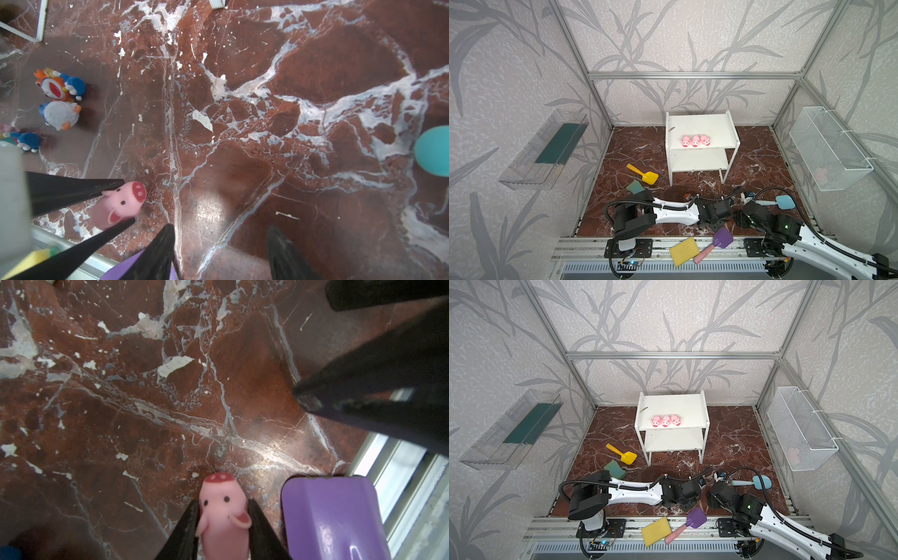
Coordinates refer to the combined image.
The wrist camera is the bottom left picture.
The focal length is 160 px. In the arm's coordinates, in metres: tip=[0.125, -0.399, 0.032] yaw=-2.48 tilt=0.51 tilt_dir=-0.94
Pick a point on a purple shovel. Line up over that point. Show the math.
Purple shovel: pixel (328, 522)
Going straight down, the gripper lands at: (222, 510)
Gap right in the picture ≈ 0.071 m
Gap up in the picture ≈ -0.013 m
Picture right, in the arm's axes = (cos(yaw), sin(yaw)) = (cos(-2.48), sin(-2.48)) = (-0.789, -0.614)
Picture up, in the arm's axes = (-sin(yaw), cos(yaw)) = (0.614, -0.789)
Move = gap right * picture right + gap up * picture up = 0.071 * (-0.789, -0.614) + (-0.013) * (0.614, -0.789) = (-0.064, -0.033) m
Target = tip + move = (0.125, -0.399) + (-0.064, -0.033) = (0.061, -0.432) m
Length of the move = sqrt((-0.064)^2 + (-0.033)^2) = 0.072 m
Lined up before moving (within 0.02 m)? 0.072 >= 0.02, so no
